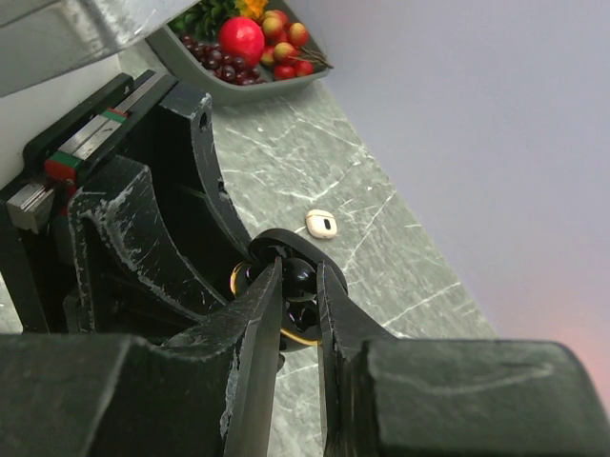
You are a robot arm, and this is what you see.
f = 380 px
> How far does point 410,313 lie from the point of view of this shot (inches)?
25.5
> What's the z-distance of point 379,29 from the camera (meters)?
0.725
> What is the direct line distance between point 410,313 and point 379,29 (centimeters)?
54.3
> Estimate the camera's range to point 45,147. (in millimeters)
96
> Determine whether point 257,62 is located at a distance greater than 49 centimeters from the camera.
Yep
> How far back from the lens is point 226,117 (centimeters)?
58.9
